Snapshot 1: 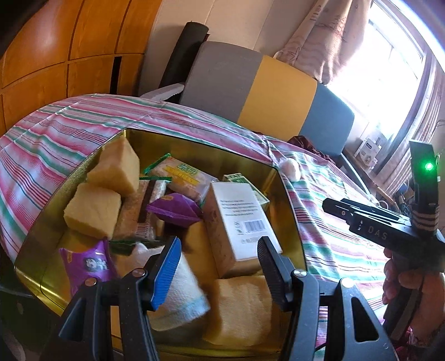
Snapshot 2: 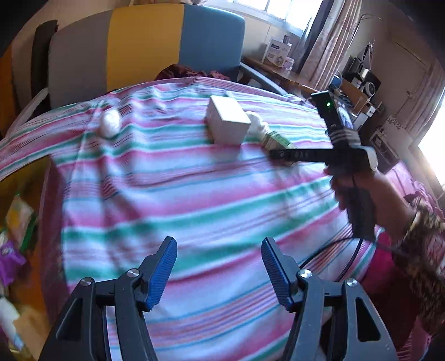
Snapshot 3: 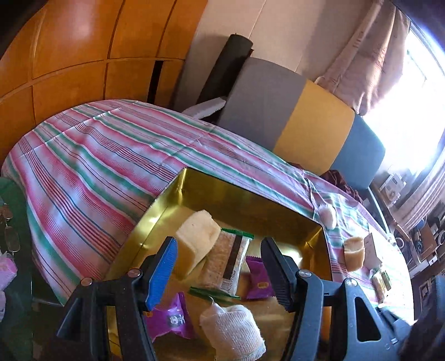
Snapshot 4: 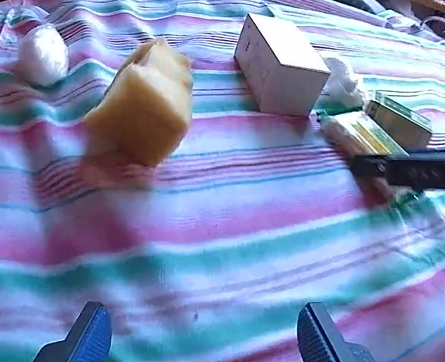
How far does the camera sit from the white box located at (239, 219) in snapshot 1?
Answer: It's about 16.3 centimetres away.
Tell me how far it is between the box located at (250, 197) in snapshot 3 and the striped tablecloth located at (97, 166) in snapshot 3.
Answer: Around 29.7 centimetres, point to point.
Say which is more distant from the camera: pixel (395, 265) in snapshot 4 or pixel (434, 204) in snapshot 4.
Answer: Pixel (434, 204) in snapshot 4 is further.
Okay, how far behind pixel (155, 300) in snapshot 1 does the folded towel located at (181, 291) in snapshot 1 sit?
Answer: Depth difference is 4.7 centimetres.
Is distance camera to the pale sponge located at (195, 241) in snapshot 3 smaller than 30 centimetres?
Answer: Yes.
